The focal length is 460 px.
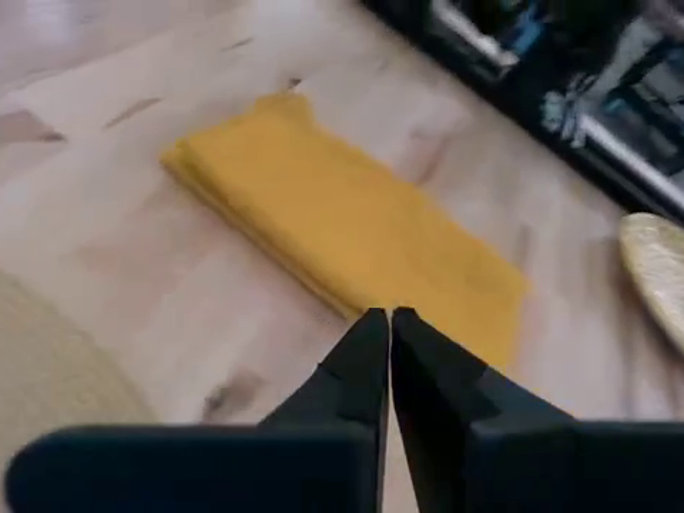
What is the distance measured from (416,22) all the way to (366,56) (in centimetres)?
10.7

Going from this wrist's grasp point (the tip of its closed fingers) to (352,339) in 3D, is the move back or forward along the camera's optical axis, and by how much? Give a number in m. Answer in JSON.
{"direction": "back", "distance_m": 0.025}

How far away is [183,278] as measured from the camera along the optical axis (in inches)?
8.67

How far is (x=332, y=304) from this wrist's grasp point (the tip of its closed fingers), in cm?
14.4

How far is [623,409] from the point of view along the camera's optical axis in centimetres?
31.9

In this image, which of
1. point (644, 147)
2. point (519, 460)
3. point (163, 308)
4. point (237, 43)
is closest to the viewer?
point (519, 460)

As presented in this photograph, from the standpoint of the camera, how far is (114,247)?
213 millimetres

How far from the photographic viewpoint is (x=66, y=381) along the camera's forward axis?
171 millimetres

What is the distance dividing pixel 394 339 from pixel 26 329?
0.157 metres

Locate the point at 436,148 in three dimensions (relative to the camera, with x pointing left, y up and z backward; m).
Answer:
(-0.083, 0.094, -0.402)

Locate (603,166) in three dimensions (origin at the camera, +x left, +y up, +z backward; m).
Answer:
(-0.296, 0.103, -0.515)

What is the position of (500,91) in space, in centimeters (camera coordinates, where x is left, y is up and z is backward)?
(-17.4, 18.1, -50.0)

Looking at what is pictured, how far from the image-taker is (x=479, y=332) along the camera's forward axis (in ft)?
0.920

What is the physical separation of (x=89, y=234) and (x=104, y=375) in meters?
0.069

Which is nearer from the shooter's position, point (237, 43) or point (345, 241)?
point (345, 241)

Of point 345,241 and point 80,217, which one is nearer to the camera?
point 80,217

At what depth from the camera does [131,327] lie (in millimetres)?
196

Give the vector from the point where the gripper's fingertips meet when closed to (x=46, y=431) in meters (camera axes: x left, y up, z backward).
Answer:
(0.115, -0.043, -0.051)

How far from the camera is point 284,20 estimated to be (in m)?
0.404

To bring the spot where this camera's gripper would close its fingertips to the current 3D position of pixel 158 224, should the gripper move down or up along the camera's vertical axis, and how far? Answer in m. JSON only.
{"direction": "up", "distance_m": 0.035}

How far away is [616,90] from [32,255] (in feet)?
12.015

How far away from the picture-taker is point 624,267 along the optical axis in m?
0.438

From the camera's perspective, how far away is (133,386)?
0.599 ft

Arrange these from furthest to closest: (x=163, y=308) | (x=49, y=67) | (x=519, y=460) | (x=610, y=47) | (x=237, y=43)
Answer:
(x=610, y=47) > (x=237, y=43) > (x=49, y=67) > (x=163, y=308) > (x=519, y=460)

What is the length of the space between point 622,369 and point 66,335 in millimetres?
363

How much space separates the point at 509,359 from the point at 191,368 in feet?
0.629
